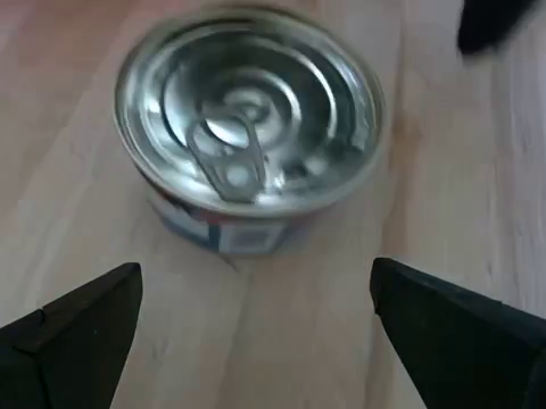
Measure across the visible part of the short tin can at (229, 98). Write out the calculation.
True span: about 8.0 cm
Endpoints: (168, 21), (318, 211)
Apparent span = sqrt((318 - 168)^2 + (211 - 21)^2) = 242 px
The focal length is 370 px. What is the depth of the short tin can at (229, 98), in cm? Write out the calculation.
Depth = focal length * true span / apparent span = 370 * 8.0 / 242 = 12.2 cm
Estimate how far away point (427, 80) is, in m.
0.184
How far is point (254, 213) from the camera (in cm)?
10.4
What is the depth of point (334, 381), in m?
0.122
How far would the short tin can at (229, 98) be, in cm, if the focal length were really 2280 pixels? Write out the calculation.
Depth = focal length * true span / apparent span = 2280 * 8.0 / 242 = 75.4 cm
